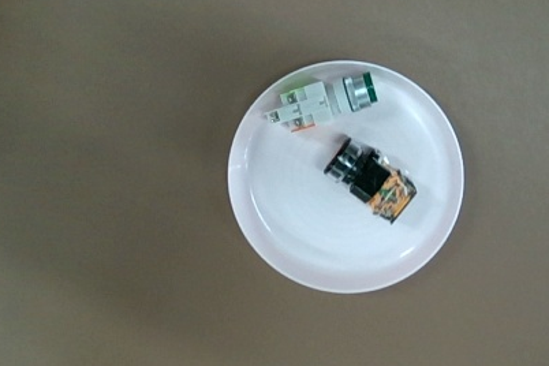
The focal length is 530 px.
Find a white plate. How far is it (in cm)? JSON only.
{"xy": [302, 220], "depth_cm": 44.1}
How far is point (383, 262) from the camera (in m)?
0.43
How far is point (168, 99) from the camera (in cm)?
43.5
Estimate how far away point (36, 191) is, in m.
0.47
